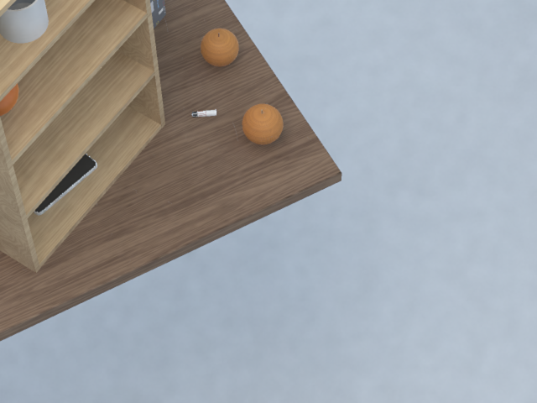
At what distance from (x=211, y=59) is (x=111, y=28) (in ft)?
1.193

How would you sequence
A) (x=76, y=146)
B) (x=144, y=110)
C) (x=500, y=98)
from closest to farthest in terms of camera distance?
(x=76, y=146)
(x=144, y=110)
(x=500, y=98)

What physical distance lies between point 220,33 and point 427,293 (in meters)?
1.082

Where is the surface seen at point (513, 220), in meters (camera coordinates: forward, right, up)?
(4.067, 0.578, -0.045)

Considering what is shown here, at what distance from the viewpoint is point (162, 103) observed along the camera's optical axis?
305.0cm

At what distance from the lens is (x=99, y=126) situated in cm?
289.7

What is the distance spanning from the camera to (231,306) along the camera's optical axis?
396.0cm

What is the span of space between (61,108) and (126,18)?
7.88 inches

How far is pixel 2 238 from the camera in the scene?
2920 mm

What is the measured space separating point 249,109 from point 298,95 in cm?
123.2

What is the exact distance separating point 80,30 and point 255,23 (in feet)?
5.329

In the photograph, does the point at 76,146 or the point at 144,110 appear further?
the point at 144,110

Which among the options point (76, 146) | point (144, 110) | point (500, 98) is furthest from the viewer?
point (500, 98)

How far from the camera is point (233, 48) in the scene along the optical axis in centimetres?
313.2

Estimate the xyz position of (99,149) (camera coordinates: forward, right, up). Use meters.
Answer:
(3.067, -0.301, 0.093)

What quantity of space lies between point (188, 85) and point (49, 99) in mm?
468

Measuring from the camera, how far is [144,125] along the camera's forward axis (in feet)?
10.143

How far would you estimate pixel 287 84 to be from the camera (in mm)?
4291

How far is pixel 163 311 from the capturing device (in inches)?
155.73

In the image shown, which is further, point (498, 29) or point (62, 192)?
point (498, 29)

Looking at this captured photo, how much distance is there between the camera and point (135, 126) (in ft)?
10.141

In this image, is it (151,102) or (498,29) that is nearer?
(151,102)

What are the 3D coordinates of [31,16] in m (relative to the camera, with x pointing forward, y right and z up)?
(2.546, -0.350, 0.274)
